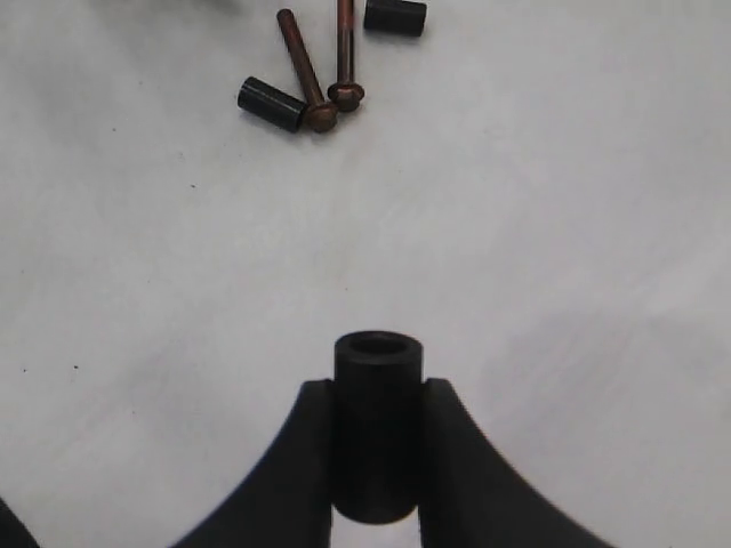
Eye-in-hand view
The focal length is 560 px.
the black sleeve located at column 377, row 427 z-depth: 4 inches
the surface at column 138, row 304 z distance from camera: 11 inches
the surface at column 203, row 340 depth from viewpoint: 11 inches
the surface at column 62, row 368 / the black sleeve located at column 377, row 427 distance: 9 inches
